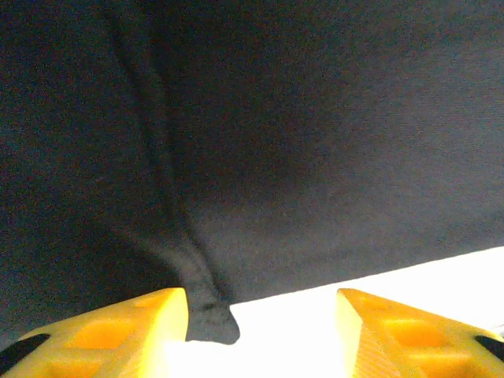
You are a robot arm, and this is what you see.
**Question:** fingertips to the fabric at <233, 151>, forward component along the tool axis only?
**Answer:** 12 millimeters in the pointing direction.

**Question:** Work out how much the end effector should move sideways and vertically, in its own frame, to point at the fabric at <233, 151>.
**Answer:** It's 8 millimeters left and 45 millimeters up in the gripper's frame.

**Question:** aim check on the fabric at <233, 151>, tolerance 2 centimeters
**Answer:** No.

